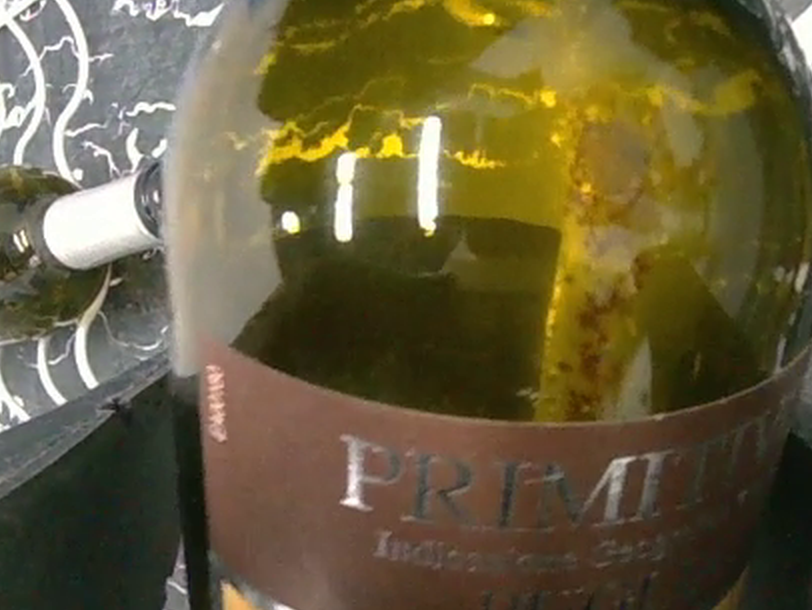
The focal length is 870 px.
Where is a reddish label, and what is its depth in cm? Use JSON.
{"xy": [515, 549], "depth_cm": 7.6}
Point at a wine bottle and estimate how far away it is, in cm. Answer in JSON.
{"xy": [503, 185], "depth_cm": 7.1}
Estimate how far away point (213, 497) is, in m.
0.09
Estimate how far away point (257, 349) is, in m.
0.08
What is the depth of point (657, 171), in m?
0.07
